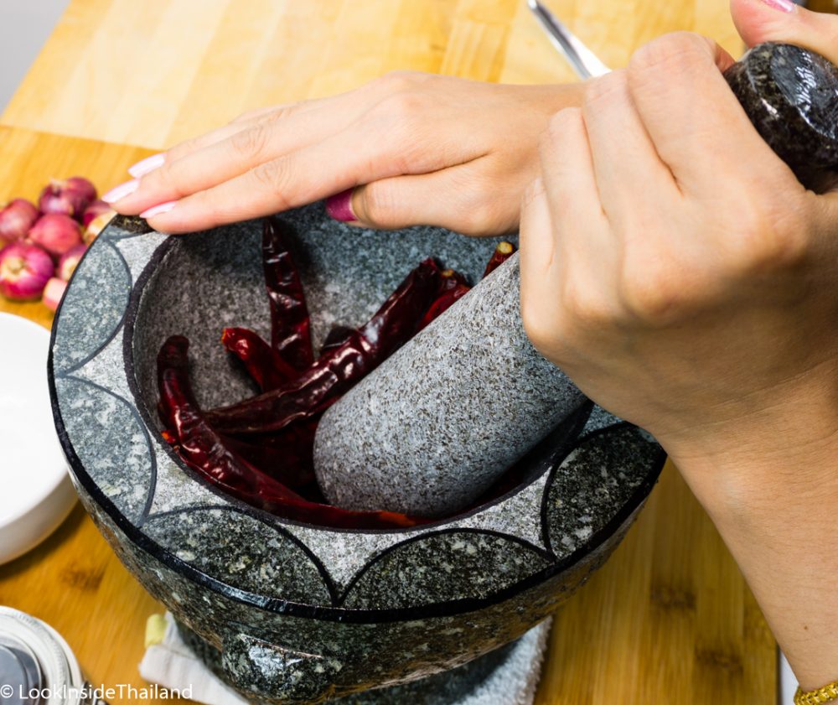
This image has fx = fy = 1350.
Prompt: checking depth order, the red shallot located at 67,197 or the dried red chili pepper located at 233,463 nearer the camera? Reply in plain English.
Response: Comparing how far the red shallot located at 67,197 and the dried red chili pepper located at 233,463 are from the camera, the nearer is the dried red chili pepper.

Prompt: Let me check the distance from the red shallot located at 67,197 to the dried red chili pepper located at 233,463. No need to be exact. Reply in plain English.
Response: The straight-line distance between the red shallot located at 67,197 and the dried red chili pepper located at 233,463 is 0.20 m.

